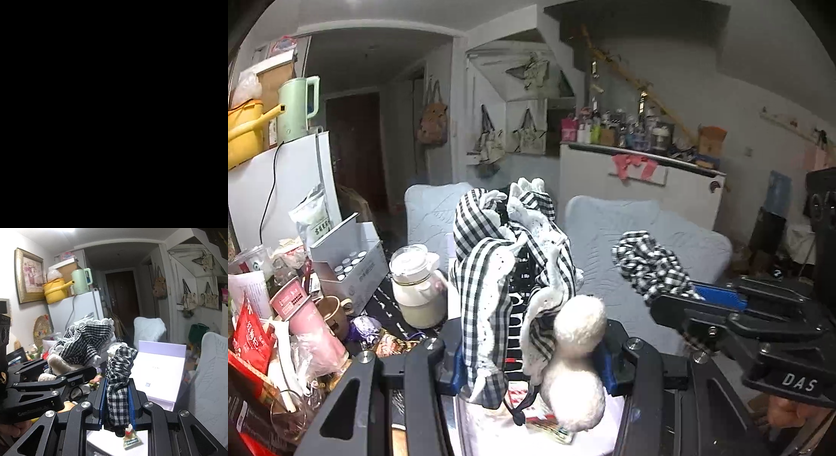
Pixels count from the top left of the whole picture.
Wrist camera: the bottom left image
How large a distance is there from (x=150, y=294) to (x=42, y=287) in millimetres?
2754

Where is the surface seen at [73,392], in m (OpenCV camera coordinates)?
(-0.052, 0.061, 0.133)

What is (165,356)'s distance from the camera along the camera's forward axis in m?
0.487

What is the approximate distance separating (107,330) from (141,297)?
12.392 ft

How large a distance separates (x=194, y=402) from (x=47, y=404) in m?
0.582

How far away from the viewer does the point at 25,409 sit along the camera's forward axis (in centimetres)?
7.0

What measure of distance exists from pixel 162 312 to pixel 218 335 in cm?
196.7

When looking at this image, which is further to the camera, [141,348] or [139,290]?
[139,290]

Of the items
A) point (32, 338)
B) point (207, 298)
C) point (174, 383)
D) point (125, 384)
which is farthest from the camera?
point (207, 298)

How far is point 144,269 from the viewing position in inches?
110.46

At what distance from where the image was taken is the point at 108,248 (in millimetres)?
1582

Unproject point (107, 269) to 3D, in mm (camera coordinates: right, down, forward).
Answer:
(-205, -2271, 3239)

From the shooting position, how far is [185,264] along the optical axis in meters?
1.460

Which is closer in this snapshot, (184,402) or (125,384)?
(125,384)

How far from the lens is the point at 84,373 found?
0.142m

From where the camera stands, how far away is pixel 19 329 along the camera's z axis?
653 mm

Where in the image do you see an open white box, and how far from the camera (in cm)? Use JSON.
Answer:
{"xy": [160, 371], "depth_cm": 42.3}

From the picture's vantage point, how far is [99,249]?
5.121ft
